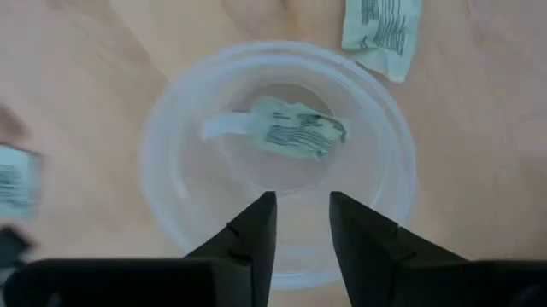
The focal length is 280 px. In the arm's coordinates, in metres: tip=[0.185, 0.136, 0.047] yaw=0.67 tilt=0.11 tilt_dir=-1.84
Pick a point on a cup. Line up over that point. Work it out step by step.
Cup: pixel (278, 158)
Going straight down, the gripper lands at: (302, 152)
Error right in the picture ~ -0.014 m
Error up in the picture ~ -0.006 m
Picture right, in the arm's axes = (cos(yaw), sin(yaw)) = (cos(0.67), sin(0.67)) = (0.784, 0.621)
Picture up, in the arm's axes = (-sin(yaw), cos(yaw)) = (-0.621, 0.784)
Move = error right * picture right + error up * picture up = -0.014 * (0.784, 0.621) + (-0.006) * (-0.621, 0.784) = (-0.007, -0.013) m
Target = tip + move = (0.185, 0.136) + (-0.007, -0.013) = (0.178, 0.123) m
Distance to move = sqrt((-0.007)**2 + (-0.013)**2) = 0.015 m
Lined up to begin with (within 0.02 m)? 0.015 < 0.02, so yes
